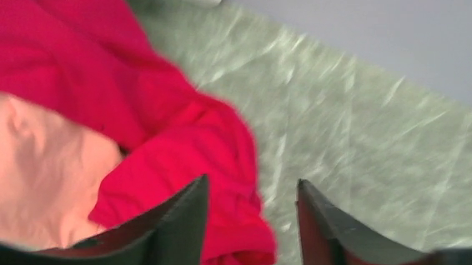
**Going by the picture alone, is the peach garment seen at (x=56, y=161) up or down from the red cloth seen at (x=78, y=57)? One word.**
down

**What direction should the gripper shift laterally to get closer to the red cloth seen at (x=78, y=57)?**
left

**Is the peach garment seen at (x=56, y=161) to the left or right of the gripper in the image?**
left

